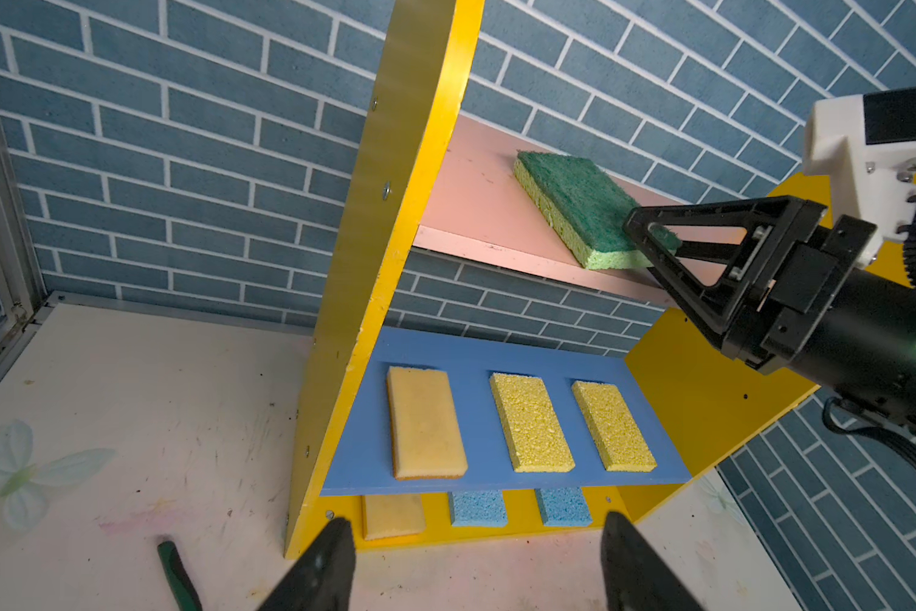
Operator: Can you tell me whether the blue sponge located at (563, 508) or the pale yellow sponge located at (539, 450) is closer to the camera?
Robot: The pale yellow sponge
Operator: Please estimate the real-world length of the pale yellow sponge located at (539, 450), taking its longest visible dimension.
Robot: 11.7 cm
